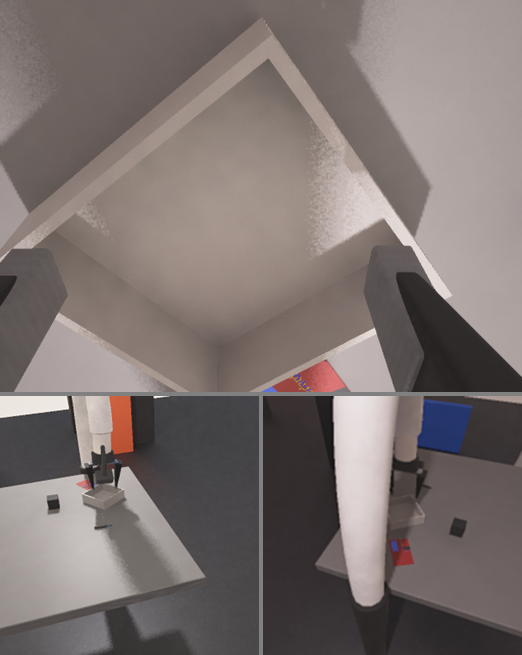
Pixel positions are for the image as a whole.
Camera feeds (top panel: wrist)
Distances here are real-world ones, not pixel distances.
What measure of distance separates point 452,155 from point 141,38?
0.11 meters

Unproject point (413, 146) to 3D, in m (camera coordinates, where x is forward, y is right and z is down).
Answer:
(0.131, 0.053, -0.017)

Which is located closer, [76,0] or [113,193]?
[76,0]

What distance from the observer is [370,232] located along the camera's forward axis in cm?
14.6

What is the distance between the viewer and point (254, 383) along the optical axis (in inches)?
5.90

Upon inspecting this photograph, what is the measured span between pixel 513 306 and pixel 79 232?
0.20 meters

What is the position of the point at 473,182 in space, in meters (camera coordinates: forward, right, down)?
(0.141, 0.080, -0.005)

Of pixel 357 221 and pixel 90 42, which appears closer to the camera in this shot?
pixel 90 42

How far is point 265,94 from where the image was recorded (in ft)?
0.38

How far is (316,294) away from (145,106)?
0.10m

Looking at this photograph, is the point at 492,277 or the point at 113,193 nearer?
the point at 113,193

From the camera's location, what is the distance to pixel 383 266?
0.08 meters

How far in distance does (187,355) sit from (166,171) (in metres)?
0.08

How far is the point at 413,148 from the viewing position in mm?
132

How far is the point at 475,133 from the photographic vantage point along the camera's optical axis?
13.0 cm

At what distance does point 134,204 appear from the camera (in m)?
0.13

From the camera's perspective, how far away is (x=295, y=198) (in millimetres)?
136
